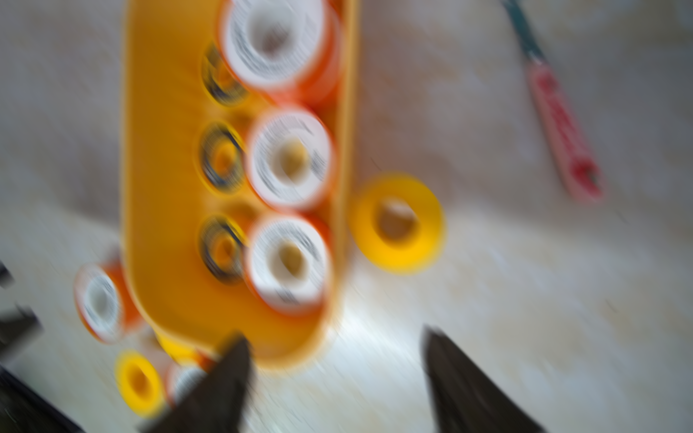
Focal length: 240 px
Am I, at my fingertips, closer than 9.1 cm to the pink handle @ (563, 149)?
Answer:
No.
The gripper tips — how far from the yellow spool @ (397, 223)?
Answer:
10.4 cm.
